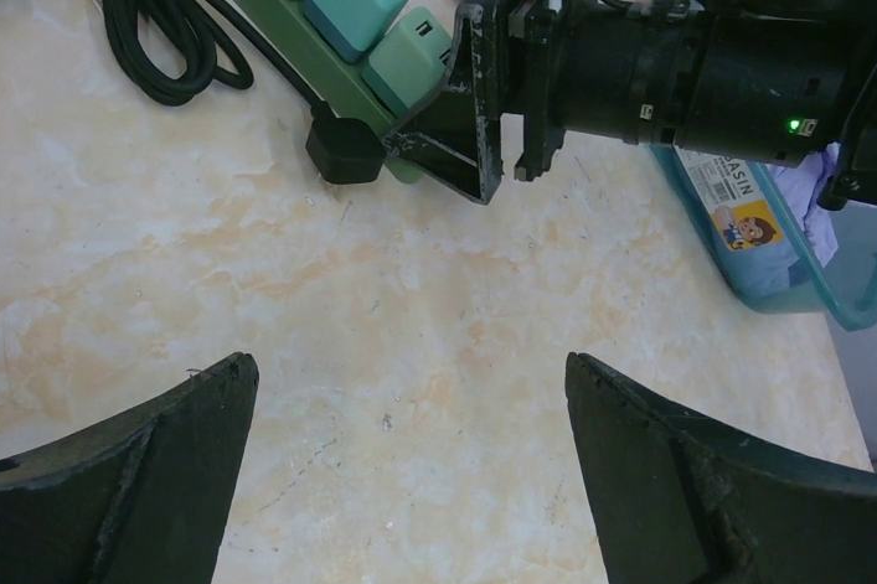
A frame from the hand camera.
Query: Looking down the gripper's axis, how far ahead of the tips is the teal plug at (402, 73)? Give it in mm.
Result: About 182 mm
